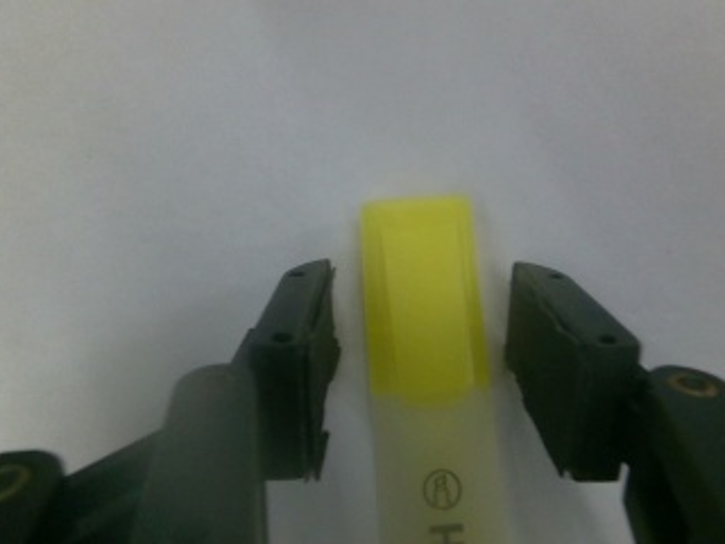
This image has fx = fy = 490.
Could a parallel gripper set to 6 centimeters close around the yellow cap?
Yes.

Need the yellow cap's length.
4.1 centimeters.

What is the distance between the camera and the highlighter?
10.3 centimeters.

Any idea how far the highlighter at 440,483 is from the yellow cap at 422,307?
3.8 centimeters.

